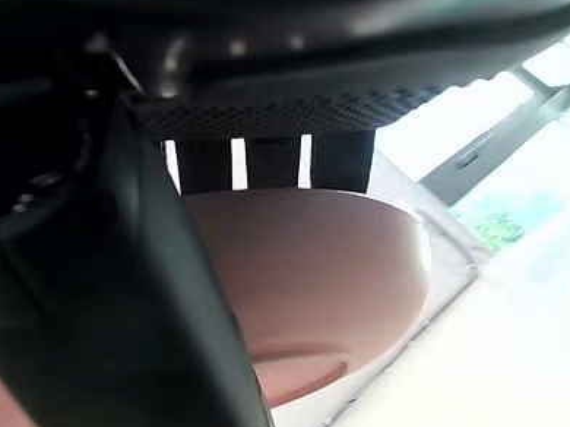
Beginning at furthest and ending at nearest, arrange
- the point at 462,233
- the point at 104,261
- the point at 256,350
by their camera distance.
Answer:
1. the point at 462,233
2. the point at 256,350
3. the point at 104,261

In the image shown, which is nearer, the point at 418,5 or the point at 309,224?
the point at 418,5

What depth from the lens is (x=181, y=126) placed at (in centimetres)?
8.1

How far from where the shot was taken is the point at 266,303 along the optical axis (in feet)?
0.35

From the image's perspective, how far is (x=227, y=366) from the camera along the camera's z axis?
6.7 centimetres

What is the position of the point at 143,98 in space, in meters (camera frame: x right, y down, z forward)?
(-0.019, -0.015, 0.059)

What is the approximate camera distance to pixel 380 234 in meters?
0.12

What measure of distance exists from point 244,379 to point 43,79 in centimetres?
5.3

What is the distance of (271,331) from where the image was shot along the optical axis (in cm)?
10.9

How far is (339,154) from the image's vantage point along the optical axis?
0.12 meters

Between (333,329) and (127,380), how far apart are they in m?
0.07

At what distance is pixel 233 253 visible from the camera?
105 mm

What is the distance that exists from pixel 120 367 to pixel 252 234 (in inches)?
2.13

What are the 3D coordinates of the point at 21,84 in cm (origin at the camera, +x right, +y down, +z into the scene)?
(-3.1, -1.5, 5.0)

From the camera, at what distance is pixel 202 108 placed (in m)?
0.07

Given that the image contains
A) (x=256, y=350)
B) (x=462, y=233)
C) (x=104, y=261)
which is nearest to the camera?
(x=104, y=261)

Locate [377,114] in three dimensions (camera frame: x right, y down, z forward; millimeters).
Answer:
(15, -16, 78)

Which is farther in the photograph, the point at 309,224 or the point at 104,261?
the point at 309,224

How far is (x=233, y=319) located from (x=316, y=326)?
47 mm

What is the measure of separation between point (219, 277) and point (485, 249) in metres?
0.92

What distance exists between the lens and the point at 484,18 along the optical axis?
2.16 inches
